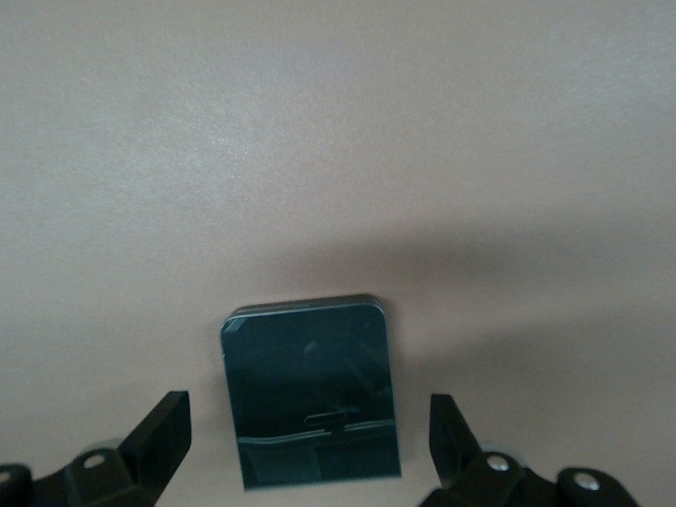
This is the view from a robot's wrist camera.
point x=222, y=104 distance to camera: 0.178 m
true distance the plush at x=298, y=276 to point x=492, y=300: not in frame
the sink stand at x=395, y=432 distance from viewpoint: no sink stand in this image
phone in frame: 1
